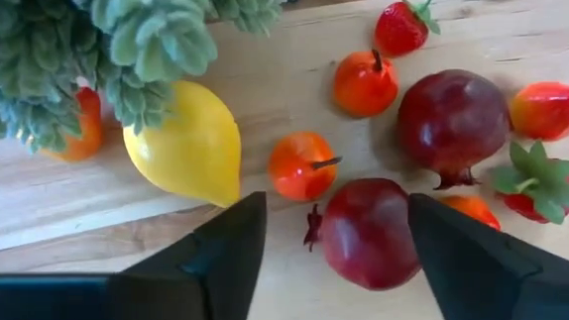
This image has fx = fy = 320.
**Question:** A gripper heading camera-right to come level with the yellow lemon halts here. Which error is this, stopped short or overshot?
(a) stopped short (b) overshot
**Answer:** b

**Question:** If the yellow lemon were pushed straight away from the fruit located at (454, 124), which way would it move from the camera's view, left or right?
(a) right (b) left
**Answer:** b

